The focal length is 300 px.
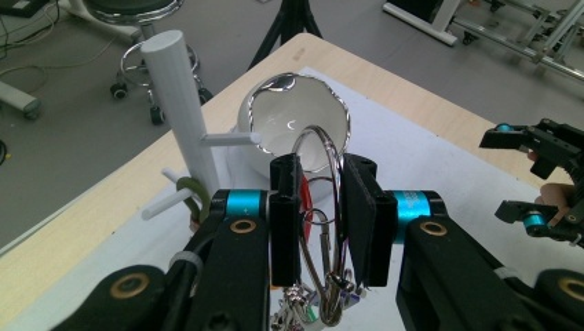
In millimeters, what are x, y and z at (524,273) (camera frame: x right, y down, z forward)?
(280, 131, 358)

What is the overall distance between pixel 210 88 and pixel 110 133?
0.452 metres

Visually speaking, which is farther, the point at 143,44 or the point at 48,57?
the point at 48,57

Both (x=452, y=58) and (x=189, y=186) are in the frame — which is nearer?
(x=189, y=186)

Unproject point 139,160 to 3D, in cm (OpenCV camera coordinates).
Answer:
(-21.6, -0.7, 42.1)

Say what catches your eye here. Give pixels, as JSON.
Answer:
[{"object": "large metal key ring", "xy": [321, 164]}]

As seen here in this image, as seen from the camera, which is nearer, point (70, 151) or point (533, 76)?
point (70, 151)

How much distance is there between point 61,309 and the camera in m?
0.296

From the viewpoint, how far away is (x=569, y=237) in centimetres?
25.6

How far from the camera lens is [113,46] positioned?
148.0 cm

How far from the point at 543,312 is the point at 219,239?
2.53 inches

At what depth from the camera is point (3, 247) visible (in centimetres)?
92.6

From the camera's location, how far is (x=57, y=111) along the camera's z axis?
4.034 ft

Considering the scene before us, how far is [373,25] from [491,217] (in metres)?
1.673

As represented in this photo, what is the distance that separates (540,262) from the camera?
1.206 feet

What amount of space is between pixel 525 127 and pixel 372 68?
316mm

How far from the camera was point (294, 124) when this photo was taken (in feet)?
1.298

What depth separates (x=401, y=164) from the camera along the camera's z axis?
0.433m
